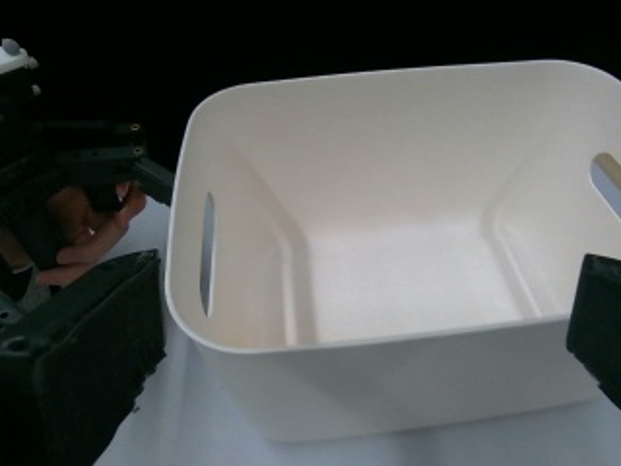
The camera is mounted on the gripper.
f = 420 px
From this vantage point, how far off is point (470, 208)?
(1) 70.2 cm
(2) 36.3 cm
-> (2)
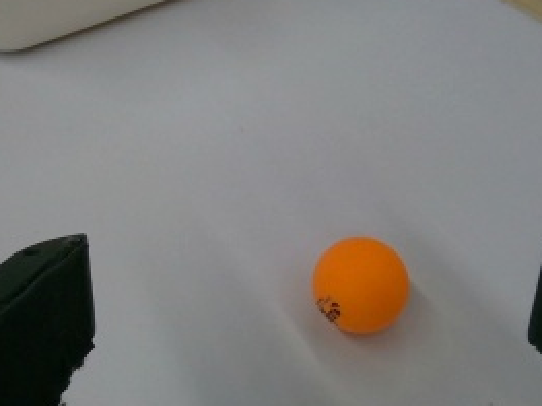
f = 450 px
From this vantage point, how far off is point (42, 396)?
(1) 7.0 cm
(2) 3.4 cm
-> (1)
